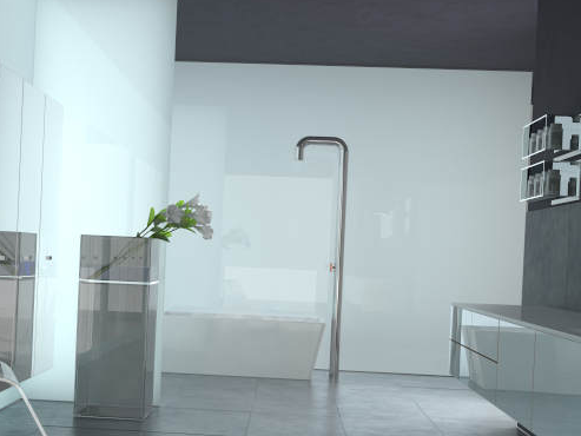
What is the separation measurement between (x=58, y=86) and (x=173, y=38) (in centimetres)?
111

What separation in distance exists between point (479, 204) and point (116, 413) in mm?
6249

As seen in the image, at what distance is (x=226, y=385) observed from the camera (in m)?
10.9

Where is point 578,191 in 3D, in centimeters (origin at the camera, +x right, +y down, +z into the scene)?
(203, -18, 761)

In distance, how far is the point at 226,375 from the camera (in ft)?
38.7

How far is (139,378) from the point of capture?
27.4 feet

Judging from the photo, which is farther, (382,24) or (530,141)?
(382,24)

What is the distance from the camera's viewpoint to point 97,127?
9.24 m

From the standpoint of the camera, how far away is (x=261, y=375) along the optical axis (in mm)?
11799

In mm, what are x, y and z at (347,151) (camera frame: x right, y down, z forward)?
(650, -771, 12334)

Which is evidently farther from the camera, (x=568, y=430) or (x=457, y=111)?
(x=457, y=111)

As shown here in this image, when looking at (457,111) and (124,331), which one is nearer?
(124,331)

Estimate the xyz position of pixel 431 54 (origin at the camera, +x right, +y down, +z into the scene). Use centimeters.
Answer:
(162, -187, 1233)

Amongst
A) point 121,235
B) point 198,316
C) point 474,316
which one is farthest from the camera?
point 198,316

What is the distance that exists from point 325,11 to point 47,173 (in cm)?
350

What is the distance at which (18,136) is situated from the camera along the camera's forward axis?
23.9ft

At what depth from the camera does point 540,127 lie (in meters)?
8.31

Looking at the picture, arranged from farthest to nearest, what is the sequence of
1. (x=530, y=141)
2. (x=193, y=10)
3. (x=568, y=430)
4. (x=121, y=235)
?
(x=193, y=10) → (x=121, y=235) → (x=530, y=141) → (x=568, y=430)

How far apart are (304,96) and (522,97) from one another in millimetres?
2648

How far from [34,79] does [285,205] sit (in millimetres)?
4535

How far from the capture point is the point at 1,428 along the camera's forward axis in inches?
301

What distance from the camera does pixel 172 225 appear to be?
845 cm

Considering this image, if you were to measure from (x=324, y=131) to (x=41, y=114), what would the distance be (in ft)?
18.5
